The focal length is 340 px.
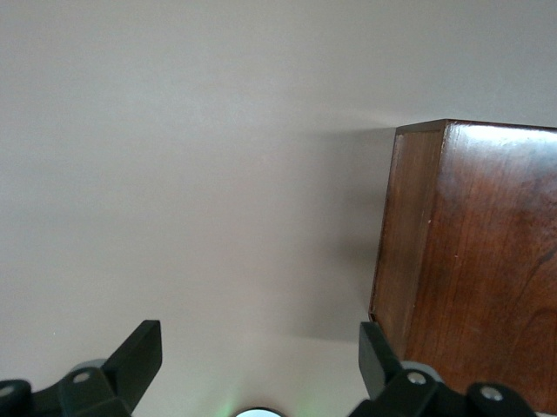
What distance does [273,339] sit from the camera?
0.660 m

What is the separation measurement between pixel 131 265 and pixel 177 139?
26.2cm

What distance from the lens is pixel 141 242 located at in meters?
0.641

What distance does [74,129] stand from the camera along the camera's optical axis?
1.991 feet

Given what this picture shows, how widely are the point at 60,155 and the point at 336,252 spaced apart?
0.539 m

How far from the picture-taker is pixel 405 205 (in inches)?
18.83

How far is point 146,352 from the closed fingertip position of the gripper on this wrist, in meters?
0.053

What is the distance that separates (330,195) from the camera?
1.955 feet

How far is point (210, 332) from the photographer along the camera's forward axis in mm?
668

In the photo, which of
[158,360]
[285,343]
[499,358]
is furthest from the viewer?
[285,343]

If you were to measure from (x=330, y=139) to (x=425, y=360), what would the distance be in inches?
14.20

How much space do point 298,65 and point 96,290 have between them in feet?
1.887

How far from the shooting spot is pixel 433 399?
99mm

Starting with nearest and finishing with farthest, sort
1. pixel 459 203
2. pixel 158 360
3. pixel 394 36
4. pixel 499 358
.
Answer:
pixel 158 360 < pixel 459 203 < pixel 499 358 < pixel 394 36

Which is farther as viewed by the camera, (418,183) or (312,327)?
(312,327)

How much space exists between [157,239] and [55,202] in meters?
0.210

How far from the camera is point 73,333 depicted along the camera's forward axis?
0.692 metres

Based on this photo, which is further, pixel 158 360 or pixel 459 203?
pixel 459 203

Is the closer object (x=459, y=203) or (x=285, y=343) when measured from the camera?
(x=459, y=203)

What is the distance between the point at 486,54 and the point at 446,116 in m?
0.110

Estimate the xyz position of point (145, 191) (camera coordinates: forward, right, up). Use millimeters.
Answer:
(620, -250, 38)

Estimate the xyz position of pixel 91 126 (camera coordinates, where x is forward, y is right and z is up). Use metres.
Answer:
(0.604, -0.341, 0.155)

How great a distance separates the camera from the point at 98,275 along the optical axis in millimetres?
662

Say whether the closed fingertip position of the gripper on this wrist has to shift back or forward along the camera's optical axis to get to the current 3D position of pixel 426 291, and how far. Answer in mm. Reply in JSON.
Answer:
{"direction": "forward", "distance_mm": 232}

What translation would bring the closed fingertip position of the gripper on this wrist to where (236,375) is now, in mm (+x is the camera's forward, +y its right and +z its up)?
(519, -81, -271)

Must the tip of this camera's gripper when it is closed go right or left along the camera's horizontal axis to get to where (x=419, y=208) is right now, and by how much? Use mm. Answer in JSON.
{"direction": "right", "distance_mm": 181}

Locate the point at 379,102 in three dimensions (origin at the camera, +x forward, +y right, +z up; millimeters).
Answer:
(559, 163, 184)
